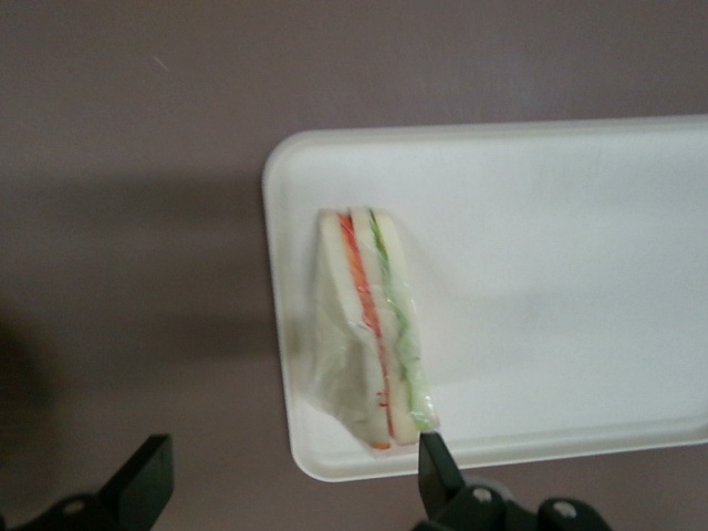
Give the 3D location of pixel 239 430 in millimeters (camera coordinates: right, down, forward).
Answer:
(-90, 123, 328)

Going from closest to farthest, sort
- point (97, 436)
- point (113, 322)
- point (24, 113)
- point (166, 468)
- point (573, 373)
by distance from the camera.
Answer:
1. point (166, 468)
2. point (24, 113)
3. point (113, 322)
4. point (97, 436)
5. point (573, 373)

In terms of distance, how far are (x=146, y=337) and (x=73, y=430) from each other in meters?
0.094

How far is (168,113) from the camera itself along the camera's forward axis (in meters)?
0.265

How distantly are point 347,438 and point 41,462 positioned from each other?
230mm

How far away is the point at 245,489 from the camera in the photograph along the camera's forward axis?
342 millimetres

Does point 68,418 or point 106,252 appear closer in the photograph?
point 106,252

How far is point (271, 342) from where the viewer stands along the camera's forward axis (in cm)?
31.2

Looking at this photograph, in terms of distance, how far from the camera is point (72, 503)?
0.322 feet

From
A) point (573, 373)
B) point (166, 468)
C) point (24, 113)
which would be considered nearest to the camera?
point (166, 468)

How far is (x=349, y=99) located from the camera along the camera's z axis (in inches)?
10.73

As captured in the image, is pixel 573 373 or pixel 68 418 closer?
pixel 68 418

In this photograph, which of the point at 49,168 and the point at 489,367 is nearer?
the point at 49,168

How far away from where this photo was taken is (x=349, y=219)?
0.288 m

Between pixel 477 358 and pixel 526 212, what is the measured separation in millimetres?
116

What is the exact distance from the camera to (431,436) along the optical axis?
0.136 m

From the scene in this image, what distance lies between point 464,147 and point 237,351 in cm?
21.3

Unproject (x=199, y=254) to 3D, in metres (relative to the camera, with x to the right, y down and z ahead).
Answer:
(-0.106, -0.011, 0.290)

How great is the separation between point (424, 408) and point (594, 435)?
8.76 inches

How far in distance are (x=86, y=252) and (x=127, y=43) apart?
0.133m

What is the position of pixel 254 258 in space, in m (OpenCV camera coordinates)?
(-0.070, -0.009, 0.294)

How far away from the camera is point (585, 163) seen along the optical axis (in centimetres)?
29.8

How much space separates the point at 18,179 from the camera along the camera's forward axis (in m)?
0.267
